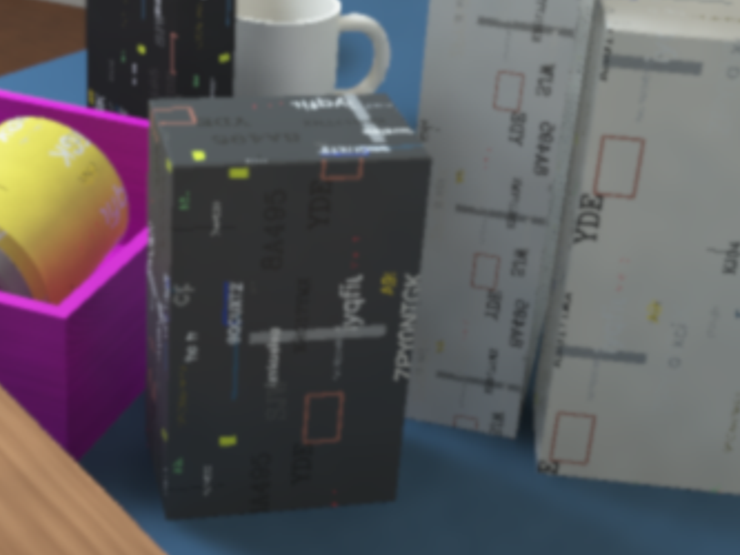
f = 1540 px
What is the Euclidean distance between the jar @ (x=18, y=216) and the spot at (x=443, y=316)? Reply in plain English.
Approximately 19.3 centimeters.
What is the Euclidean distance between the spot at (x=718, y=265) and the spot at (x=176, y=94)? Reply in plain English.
Approximately 34.5 centimeters.
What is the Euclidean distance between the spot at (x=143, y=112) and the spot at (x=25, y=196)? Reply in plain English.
Approximately 19.8 centimeters.
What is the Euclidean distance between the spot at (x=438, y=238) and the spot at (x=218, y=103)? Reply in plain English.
Approximately 11.6 centimeters.
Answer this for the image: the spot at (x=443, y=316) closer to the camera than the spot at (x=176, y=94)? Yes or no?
Yes
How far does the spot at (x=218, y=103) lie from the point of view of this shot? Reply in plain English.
59.9 centimeters.
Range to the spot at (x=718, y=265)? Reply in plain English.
That's 61.7 centimeters.
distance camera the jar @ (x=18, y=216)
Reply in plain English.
The jar @ (x=18, y=216) sits about 67.5 centimeters away.
